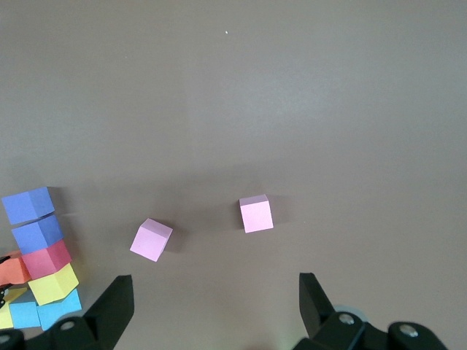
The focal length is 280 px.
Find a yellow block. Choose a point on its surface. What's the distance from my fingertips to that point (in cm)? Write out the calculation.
Where the fingertips would meet: at (216, 278), depth ~ 16.4 cm
Yellow block: at (51, 288), depth ~ 61.6 cm
Ahead = object depth - fingertip depth = 61.6 - 16.4 = 45.2 cm
Right of the fingertips ~ -39.5 cm
Down from the fingertips ~ 18.8 cm
Total distance = sqrt(ahead**2 + right**2 + down**2) = sqrt(45.2**2 + (-39.5)**2 + 18.8**2) = 62.9 cm
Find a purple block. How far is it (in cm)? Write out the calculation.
Location: (153, 235)
Edge pixels: (143, 256), (158, 223)
Apparent span = sqrt((158 - 143)**2 + (256 - 223)**2) = 36 px
Physical span ~ 7.7 cm
Depth = focal length * physical span / apparent span = 280 * 7.7 / 36 = 59.9 cm
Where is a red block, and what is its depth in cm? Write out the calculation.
Location: (42, 262)
Edge pixels: (43, 249), (53, 273)
Apparent span = sqrt((53 - 43)**2 + (273 - 249)**2) = 26 px
Physical span ~ 5.8 cm
Depth = focal length * physical span / apparent span = 280 * 5.8 / 26 = 62.5 cm
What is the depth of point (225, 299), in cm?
68.6
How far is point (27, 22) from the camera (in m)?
0.591
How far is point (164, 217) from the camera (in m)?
0.654
